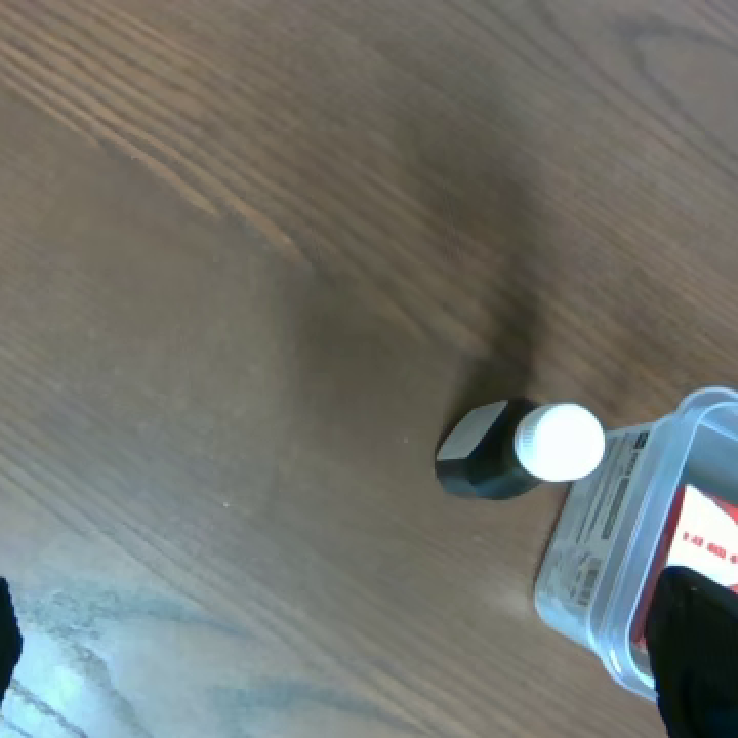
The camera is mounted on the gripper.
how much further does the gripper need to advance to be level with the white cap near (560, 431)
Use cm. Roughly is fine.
15 cm

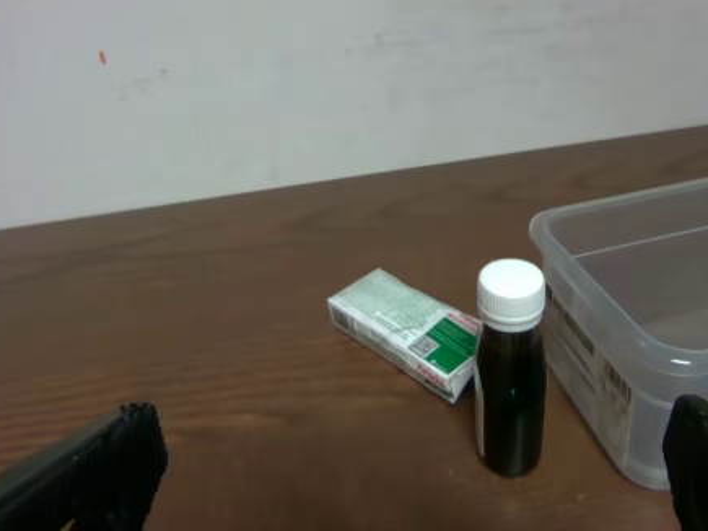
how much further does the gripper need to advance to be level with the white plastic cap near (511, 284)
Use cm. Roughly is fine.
13 cm

